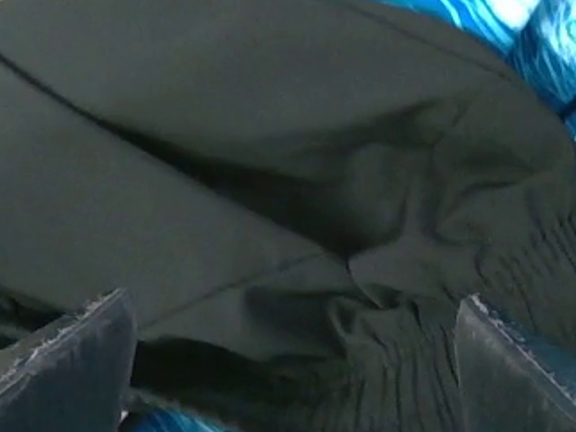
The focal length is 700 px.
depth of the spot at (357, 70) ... 20.9cm
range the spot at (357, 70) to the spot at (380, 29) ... 1.4cm
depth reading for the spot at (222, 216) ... 22.8cm
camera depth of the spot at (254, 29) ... 22.1cm
